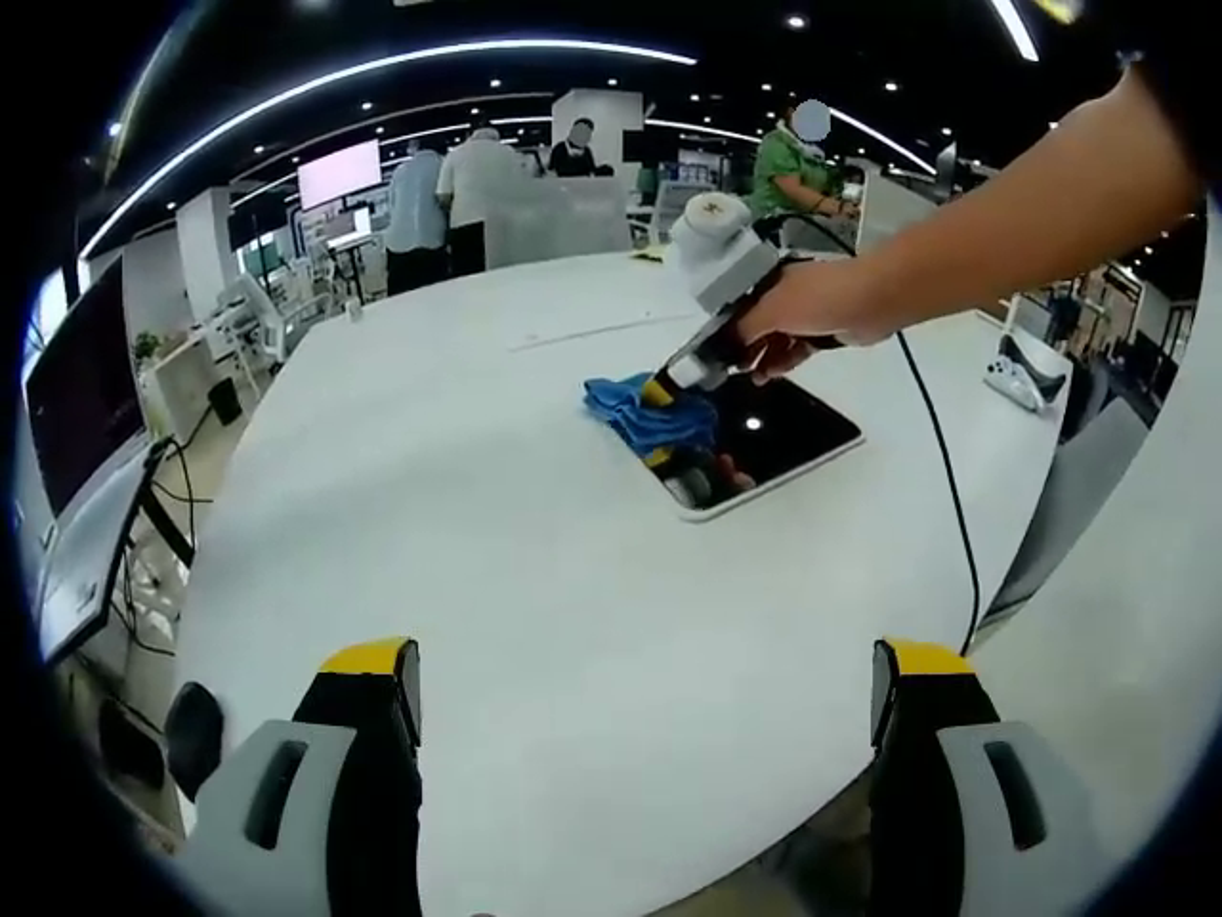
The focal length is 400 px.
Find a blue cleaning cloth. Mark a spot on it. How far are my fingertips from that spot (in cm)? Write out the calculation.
Where the fingertips would meet: pixel (627, 623), depth: about 12.4 cm
Blue cleaning cloth: pixel (684, 421), depth: about 35.7 cm
Ahead = object depth - fingertip depth = 35.7 - 12.4 = 23.3 cm
Right of the fingertips: about 4.7 cm
Down from the fingertips: about -9.2 cm
Total distance = sqrt(ahead^2 + right^2 + down^2) = sqrt(23.3^2 + 4.7^2 + (-9.2)^2) = 25.5 cm
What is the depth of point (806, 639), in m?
0.222
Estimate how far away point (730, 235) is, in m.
0.236
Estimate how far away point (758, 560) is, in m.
0.270
